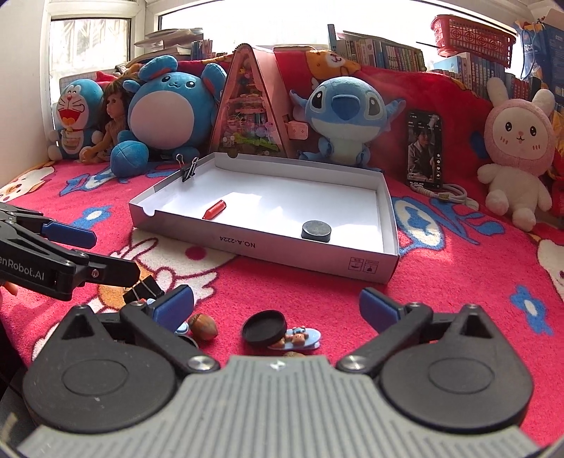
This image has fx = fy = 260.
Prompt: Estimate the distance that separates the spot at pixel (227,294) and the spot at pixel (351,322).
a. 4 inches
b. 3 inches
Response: a

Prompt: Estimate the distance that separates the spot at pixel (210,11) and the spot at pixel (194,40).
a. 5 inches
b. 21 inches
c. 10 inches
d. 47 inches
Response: c

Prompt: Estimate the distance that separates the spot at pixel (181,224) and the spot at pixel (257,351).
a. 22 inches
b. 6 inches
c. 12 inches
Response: b

